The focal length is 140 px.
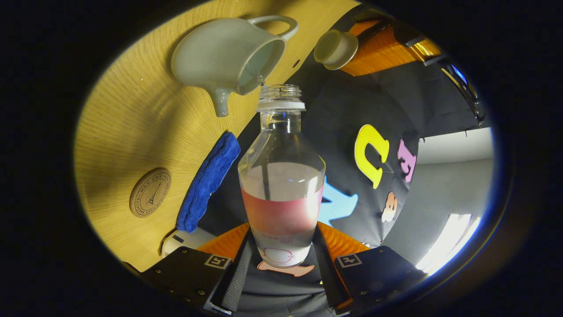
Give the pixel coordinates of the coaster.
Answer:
[150, 192]

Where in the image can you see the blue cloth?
[206,180]

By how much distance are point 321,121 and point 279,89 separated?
60.7cm

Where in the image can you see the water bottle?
(281, 185)

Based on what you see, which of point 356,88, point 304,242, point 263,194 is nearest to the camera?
point 263,194

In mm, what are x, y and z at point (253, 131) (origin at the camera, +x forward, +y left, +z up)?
(527, 116, 136)

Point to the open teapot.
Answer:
(224, 57)

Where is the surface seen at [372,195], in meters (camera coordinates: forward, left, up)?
(0.649, -0.499, -0.208)

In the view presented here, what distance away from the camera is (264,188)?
0.245 ft

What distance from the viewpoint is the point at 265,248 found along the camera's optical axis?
0.100 metres

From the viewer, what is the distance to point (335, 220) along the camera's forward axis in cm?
58.5

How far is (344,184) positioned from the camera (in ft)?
1.957

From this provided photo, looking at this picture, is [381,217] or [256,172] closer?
[256,172]

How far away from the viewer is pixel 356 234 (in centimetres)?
62.8

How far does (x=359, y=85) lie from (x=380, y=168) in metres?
0.551

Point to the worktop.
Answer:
(132, 132)

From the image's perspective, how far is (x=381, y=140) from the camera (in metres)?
0.676

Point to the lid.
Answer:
(335, 48)

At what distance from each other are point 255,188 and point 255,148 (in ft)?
0.089

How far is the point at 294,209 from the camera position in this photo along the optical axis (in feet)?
0.254

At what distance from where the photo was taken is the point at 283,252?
0.097 m

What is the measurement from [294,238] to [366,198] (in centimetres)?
71.7

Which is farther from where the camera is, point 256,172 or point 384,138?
point 384,138
